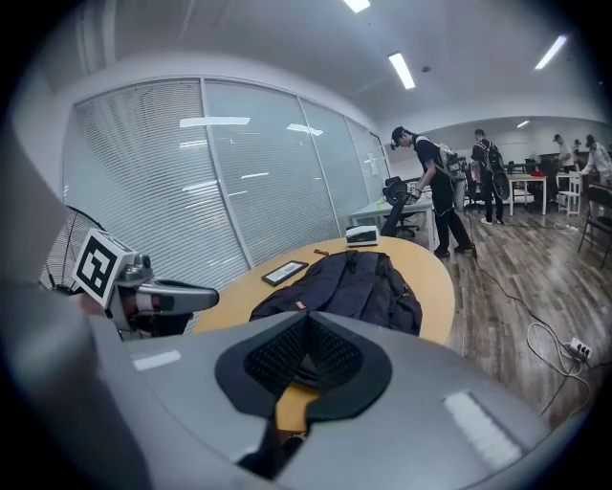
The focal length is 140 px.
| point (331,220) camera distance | 5.5ft |
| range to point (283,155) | 4.0ft |
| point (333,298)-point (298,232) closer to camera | point (333,298) |
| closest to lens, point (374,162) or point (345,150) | point (345,150) |
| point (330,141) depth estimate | 5.7ft |
